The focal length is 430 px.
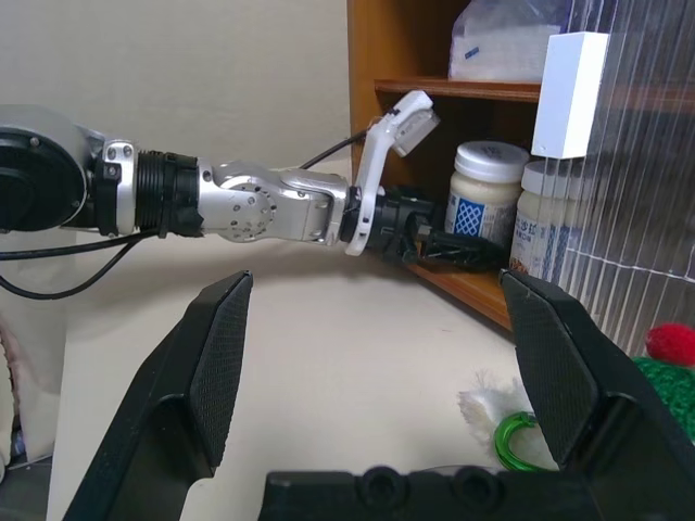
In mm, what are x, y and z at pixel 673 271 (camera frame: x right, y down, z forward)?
(157, 5, 201)

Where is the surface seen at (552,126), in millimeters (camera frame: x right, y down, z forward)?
(105, -68, 213)

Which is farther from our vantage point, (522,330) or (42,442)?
(42,442)

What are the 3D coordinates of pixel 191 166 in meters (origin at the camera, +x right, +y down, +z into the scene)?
(-0.103, -0.065, 0.291)

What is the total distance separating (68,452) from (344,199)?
0.233 metres

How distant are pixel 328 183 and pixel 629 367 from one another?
0.894 ft

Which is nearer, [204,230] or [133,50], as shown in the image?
[204,230]

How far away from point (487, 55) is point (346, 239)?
168 mm

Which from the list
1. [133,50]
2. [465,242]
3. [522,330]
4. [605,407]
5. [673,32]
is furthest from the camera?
[133,50]

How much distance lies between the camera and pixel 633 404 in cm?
6.4

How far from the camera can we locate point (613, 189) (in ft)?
0.702

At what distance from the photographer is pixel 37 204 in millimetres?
243

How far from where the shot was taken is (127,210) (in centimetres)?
27.2

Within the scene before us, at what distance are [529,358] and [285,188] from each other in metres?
0.246

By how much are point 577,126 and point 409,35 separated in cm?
22.4

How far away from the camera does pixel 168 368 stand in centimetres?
7.0

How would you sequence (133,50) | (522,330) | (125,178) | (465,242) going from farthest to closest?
1. (133,50)
2. (465,242)
3. (125,178)
4. (522,330)

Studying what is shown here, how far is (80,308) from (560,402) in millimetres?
381

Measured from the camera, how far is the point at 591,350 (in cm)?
7.3

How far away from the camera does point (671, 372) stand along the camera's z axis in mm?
127

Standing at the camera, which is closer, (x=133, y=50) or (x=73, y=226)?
(x=73, y=226)

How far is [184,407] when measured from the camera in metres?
0.067

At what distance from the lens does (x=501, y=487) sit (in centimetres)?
6.1
